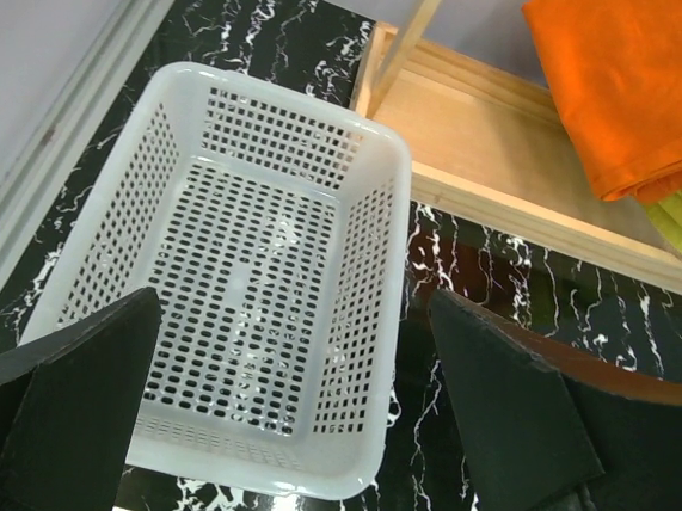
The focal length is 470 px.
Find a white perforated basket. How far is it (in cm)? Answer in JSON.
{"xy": [255, 472], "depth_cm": 31.3}
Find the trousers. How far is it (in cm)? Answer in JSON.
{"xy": [625, 73], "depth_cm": 49.3}
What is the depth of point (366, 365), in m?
0.382
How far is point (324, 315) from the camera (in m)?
0.479
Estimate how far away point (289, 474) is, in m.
0.318
